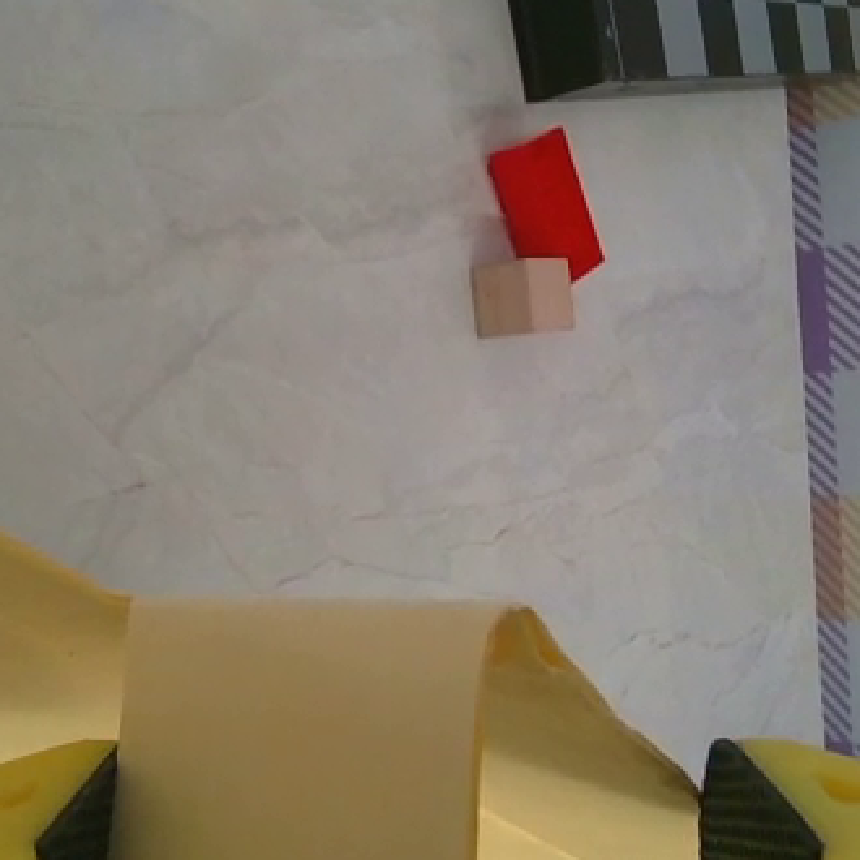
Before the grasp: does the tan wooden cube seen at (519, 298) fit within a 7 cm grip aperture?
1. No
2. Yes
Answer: 2.
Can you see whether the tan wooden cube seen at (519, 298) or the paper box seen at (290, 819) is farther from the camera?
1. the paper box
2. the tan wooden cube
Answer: 2.
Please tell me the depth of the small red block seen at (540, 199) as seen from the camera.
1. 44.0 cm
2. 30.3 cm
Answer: 1.
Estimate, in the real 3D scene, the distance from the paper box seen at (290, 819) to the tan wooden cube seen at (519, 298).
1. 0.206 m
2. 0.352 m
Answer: 2.
